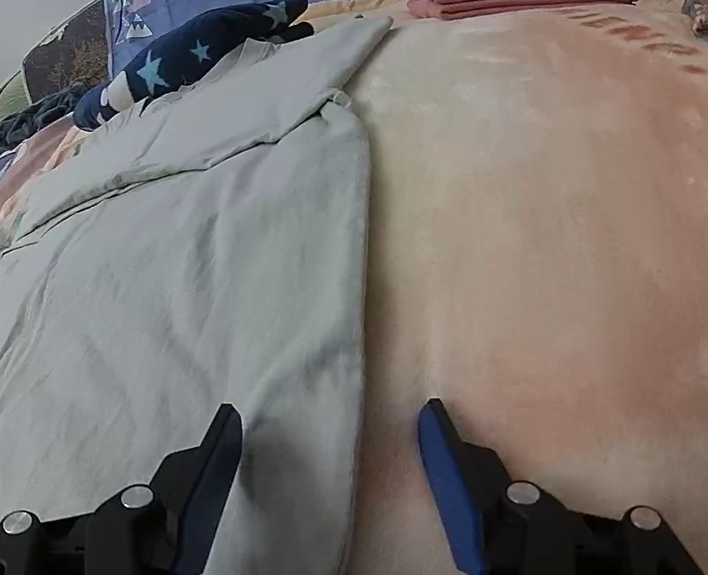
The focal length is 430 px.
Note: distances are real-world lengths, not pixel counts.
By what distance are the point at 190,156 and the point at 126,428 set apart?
0.210 metres

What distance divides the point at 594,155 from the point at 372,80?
0.164 metres

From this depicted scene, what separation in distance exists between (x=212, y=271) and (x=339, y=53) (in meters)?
0.213

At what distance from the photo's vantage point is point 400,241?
0.517ft

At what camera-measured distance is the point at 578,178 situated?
142 mm

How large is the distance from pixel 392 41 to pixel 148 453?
0.320 metres

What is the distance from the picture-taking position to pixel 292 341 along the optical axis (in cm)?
13.4

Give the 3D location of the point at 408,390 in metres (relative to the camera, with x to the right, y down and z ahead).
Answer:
(0.015, 0.029, 0.118)

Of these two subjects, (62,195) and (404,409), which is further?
(62,195)

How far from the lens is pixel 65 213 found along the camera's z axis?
342 millimetres

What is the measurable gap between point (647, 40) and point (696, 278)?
178mm

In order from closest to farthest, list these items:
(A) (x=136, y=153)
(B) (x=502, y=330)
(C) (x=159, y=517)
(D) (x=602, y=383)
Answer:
(C) (x=159, y=517)
(D) (x=602, y=383)
(B) (x=502, y=330)
(A) (x=136, y=153)

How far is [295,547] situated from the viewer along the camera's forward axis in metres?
0.094

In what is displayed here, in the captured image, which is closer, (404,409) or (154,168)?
(404,409)

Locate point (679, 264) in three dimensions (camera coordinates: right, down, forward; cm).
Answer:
(10.2, -0.8, 10.7)

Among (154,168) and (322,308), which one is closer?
(322,308)

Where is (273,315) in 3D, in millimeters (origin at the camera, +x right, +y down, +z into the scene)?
(-28, 10, 147)

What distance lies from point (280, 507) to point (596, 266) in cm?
11.7

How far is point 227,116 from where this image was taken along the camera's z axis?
307 millimetres

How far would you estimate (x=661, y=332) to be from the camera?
0.322ft

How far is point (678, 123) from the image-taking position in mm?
133

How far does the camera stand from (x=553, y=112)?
169 mm

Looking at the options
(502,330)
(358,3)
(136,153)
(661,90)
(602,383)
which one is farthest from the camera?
(358,3)
